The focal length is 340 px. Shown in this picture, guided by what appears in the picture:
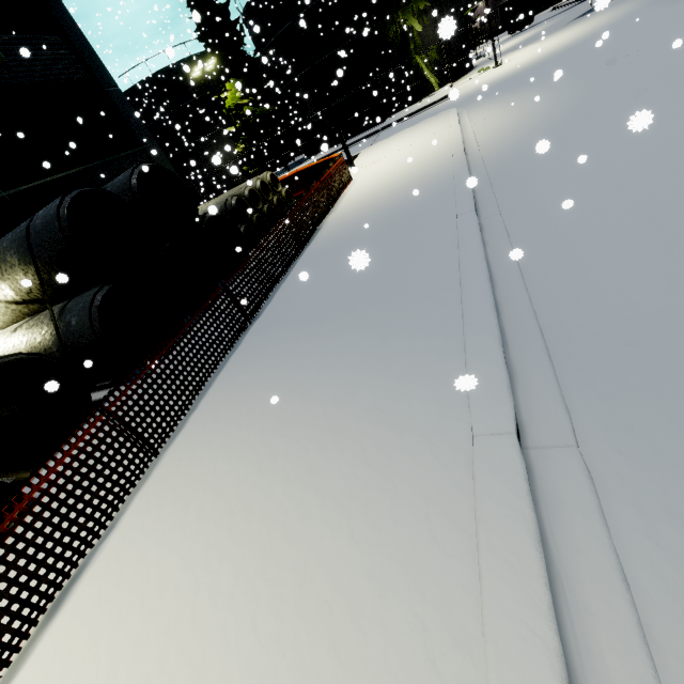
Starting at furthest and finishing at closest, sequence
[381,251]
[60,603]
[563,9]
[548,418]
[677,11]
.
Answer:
[563,9] → [677,11] → [381,251] → [60,603] → [548,418]

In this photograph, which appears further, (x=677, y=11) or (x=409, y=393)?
(x=677, y=11)

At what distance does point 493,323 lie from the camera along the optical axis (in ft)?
12.3

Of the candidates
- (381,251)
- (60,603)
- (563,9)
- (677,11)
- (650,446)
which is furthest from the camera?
(563,9)

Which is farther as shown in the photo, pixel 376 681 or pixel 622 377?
pixel 622 377

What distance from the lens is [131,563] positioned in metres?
3.39

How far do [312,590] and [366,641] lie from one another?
1.67 ft

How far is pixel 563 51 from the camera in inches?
701

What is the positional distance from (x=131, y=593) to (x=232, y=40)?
39678 mm

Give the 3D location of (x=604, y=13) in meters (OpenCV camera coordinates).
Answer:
(17.44, -21.85, 22.73)

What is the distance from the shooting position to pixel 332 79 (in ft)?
93.2

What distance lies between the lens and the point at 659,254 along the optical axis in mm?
3891

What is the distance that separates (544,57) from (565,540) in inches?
1033

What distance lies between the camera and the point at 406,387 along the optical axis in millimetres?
3631

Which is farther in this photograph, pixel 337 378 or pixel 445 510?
pixel 337 378

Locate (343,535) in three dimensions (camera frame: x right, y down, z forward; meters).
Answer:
(0.01, 1.51, 2.67)

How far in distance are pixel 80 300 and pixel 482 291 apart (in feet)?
25.9

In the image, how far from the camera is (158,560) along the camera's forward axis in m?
3.27

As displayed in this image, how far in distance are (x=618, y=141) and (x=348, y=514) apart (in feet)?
27.8

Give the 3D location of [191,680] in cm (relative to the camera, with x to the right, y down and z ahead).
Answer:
(-104, 233, 236)

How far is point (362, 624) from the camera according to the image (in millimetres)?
2176

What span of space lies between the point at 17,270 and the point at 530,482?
411 inches

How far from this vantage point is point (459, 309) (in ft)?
14.1
